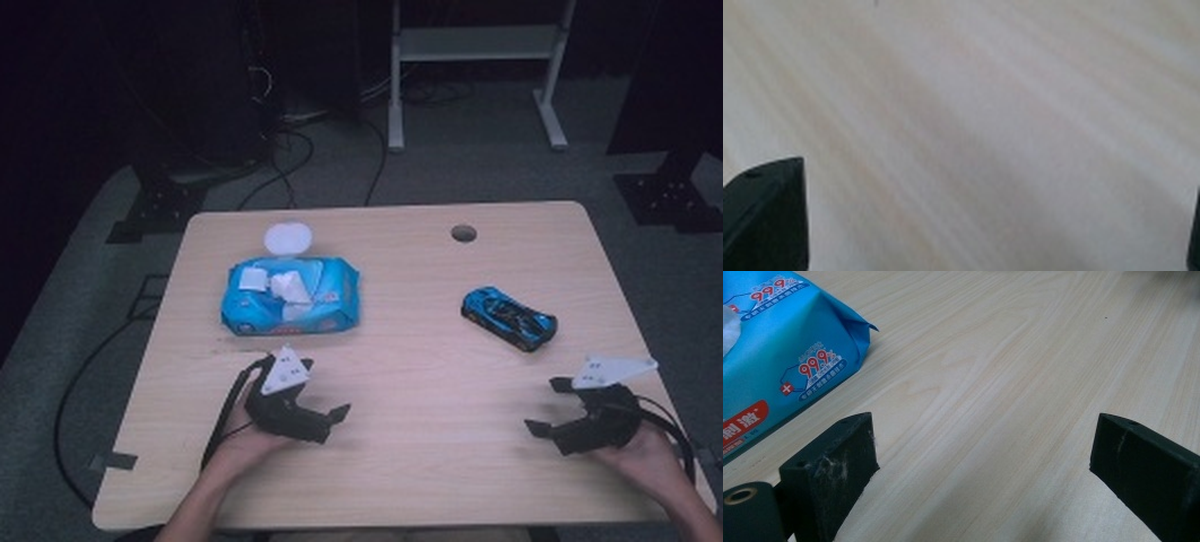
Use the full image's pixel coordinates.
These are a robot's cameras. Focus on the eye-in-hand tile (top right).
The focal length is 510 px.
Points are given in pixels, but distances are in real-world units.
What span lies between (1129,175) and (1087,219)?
0.058ft

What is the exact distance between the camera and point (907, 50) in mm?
160

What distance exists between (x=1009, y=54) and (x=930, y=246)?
66 mm

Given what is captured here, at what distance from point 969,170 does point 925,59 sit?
0.137 ft

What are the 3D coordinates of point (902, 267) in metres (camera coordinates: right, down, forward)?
(-0.015, 0.033, 0.123)

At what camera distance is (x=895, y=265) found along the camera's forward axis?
0.123 m

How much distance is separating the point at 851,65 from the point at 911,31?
0.023 meters

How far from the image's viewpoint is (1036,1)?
17.0 cm

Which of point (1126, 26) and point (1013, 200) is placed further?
point (1126, 26)

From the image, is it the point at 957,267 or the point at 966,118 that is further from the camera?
the point at 966,118

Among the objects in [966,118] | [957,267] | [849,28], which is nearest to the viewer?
[957,267]

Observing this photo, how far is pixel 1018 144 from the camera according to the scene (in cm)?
14.0

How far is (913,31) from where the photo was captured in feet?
0.540

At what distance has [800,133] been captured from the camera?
14.5 cm

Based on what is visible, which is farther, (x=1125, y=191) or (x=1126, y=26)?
(x=1126, y=26)

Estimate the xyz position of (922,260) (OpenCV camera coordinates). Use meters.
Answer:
(-0.009, 0.031, 0.124)

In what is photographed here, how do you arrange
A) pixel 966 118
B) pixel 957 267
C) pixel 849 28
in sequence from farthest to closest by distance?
pixel 849 28
pixel 966 118
pixel 957 267

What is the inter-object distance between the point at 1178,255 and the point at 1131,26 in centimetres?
7.6

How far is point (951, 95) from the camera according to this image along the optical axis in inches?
5.91

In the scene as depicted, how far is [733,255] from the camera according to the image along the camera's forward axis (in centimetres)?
6.6

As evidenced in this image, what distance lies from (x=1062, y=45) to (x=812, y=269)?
0.325ft

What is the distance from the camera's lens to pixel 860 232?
0.128 meters

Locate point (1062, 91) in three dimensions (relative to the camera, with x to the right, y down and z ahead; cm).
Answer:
(3.0, -1.3, 15.0)
